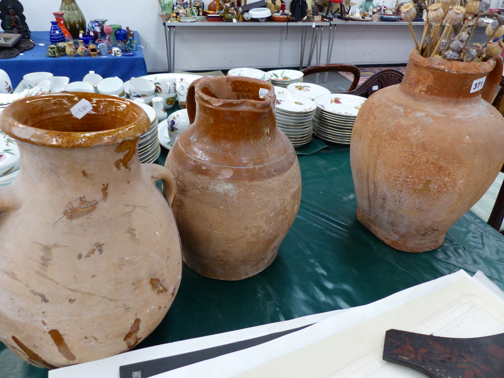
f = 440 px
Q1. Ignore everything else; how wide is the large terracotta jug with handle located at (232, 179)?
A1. 0.231 meters.

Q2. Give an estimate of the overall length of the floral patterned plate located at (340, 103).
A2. 0.156 meters.

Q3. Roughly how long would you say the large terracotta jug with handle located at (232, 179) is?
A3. 0.377 meters.

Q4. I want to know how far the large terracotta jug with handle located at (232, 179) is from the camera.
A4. 0.790 meters.

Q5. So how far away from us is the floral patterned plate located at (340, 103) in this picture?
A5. 1.454 meters.

